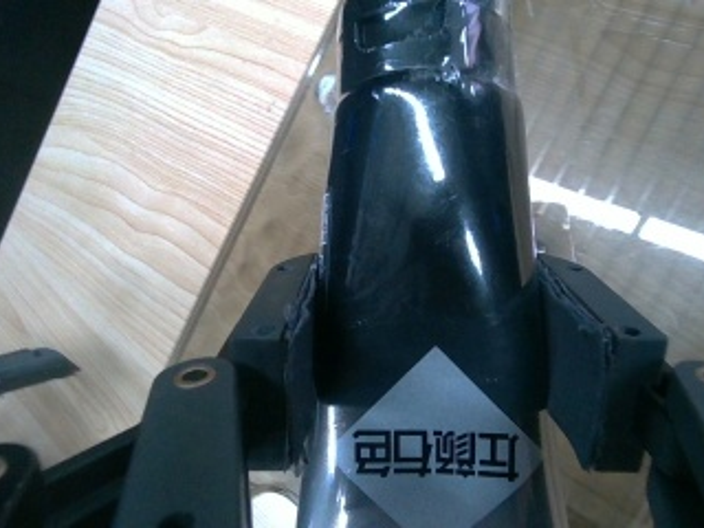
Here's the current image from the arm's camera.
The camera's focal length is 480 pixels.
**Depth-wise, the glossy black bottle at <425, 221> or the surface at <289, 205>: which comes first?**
The glossy black bottle at <425, 221>

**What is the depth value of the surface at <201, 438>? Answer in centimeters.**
5.7cm

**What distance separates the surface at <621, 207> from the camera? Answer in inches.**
6.7in

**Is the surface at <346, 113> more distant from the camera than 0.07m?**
Yes

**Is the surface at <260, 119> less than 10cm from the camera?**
No

